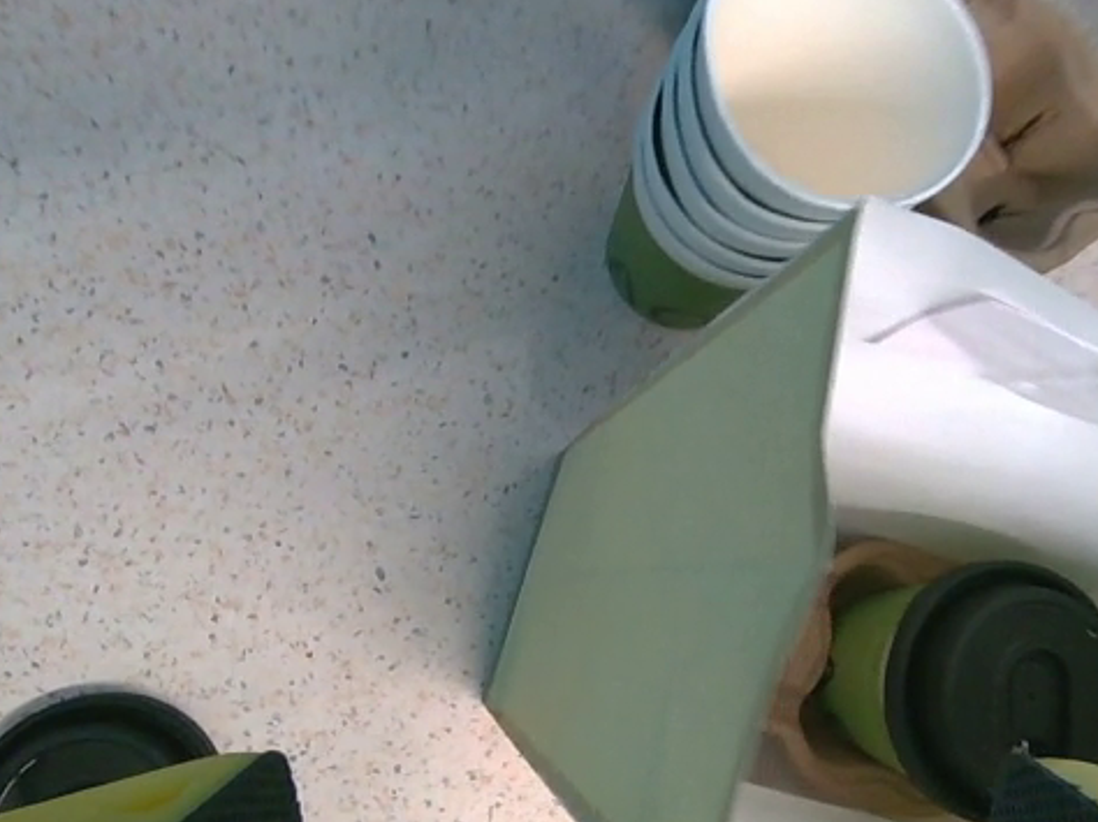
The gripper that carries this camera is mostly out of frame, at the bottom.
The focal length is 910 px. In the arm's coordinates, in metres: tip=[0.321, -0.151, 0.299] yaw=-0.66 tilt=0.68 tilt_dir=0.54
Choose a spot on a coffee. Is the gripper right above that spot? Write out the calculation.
Coffee: pixel (976, 695)
Going straight down, the gripper lands at: (450, 659)
Gap right in the picture ~ 0.155 m
Gap up in the picture ~ -0.007 m
Picture right, in the arm's axes = (cos(yaw), sin(yaw)) = (cos(-0.66), sin(-0.66)) = (0.790, -0.613)
Picture up, in the arm's axes = (-sin(yaw), cos(yaw)) = (0.613, 0.790)
Move = gap right * picture right + gap up * picture up = 0.155 * (0.790, -0.613) + (-0.007) * (0.613, 0.790) = (0.118, -0.101) m
Target = tip + move = (0.321, -0.151) + (0.118, -0.101) = (0.439, -0.252) m
Distance to move = sqrt(0.118**2 + (-0.101)**2) = 0.155 m
Lined up (within 0.02 m)? 0.155 >= 0.02, so no
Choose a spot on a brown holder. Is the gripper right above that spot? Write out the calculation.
Brown holder: pixel (802, 732)
Going straight down, the gripper lands at: (450, 659)
Gap right in the picture ~ 0.136 m
Gap up in the picture ~ -0.029 m
Picture right, in the arm's axes = (cos(yaw), sin(yaw)) = (cos(-0.66), sin(-0.66)) = (0.790, -0.613)
Picture up, in the arm's axes = (-sin(yaw), cos(yaw)) = (0.613, 0.790)
Move = gap right * picture right + gap up * picture up = 0.136 * (0.790, -0.613) + (-0.029) * (0.613, 0.790) = (0.090, -0.106) m
Target = tip + move = (0.321, -0.151) + (0.090, -0.106) = (0.411, -0.257) m
Distance to move = sqrt(0.090**2 + (-0.106)**2) = 0.139 m
Lined up (within 0.02 m)? 0.139 >= 0.02, so no
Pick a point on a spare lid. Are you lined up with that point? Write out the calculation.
Spare lid: pixel (70, 756)
Going straight down, the gripper lands at: (450, 659)
Gap right in the picture ~ -0.132 m
Gap up in the picture ~ -0.032 m
Picture right, in the arm's axes = (cos(yaw), sin(yaw)) = (cos(-0.66), sin(-0.66)) = (0.790, -0.613)
Picture up, in the arm's axes = (-sin(yaw), cos(yaw)) = (0.613, 0.790)
Move = gap right * picture right + gap up * picture up = -0.132 * (0.790, -0.613) + (-0.032) * (0.613, 0.790) = (-0.124, 0.056) m
Target = tip + move = (0.321, -0.151) + (-0.124, 0.056) = (0.197, -0.095) m
Distance to move = sqrt((-0.124)**2 + 0.056**2) = 0.136 m
Lined up (within 0.02 m)? 0.136 >= 0.02, so no
